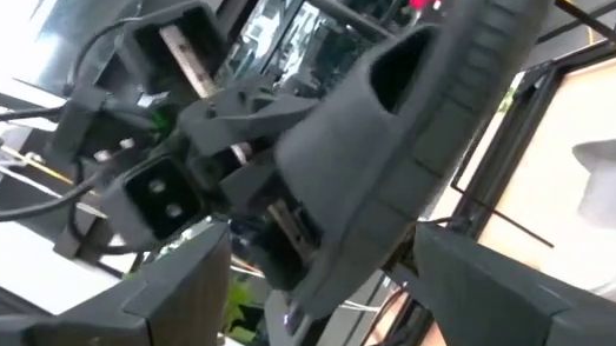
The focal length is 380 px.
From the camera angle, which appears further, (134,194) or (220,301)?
(134,194)

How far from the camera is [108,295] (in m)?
0.063

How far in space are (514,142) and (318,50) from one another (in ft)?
11.927

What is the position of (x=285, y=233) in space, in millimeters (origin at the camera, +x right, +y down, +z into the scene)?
(-14, 37, 234)

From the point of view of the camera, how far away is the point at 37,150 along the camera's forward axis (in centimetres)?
331.1

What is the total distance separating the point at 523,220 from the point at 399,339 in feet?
0.843

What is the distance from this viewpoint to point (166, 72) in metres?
0.237

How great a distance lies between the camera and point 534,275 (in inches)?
2.95

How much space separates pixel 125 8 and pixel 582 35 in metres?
3.382

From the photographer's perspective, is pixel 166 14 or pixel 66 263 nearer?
pixel 166 14

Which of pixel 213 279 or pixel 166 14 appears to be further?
pixel 166 14

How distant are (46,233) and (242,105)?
4.053 m

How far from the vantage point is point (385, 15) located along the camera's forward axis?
4.004 metres

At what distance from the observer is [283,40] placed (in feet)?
13.190

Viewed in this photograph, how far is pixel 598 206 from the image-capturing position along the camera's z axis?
13.25 inches

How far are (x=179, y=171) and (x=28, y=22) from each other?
2.830m

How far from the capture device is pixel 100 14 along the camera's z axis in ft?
9.629

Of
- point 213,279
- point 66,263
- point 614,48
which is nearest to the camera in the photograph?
point 213,279

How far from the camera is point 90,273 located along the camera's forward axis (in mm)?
3468

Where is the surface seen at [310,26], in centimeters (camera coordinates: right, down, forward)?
(2.1, -154.1, 402.5)

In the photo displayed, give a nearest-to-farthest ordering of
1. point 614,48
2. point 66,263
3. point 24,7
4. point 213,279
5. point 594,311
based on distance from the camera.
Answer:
1. point 594,311
2. point 213,279
3. point 614,48
4. point 24,7
5. point 66,263

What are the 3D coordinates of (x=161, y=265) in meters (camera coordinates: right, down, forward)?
(-0.029, 0.018, 0.075)

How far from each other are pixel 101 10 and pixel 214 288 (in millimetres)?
3494
